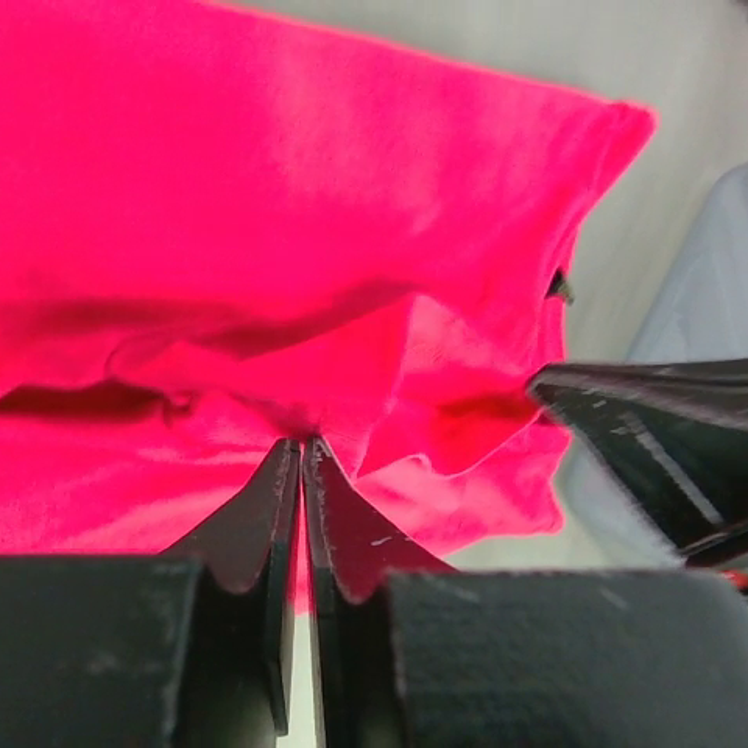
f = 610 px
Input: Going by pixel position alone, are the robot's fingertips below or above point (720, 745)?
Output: Above.
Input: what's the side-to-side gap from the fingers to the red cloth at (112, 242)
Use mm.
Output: 49 millimetres to the left.
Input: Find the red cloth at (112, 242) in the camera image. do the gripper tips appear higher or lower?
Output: Lower.
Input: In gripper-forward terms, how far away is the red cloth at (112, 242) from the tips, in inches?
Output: 1.8 inches.
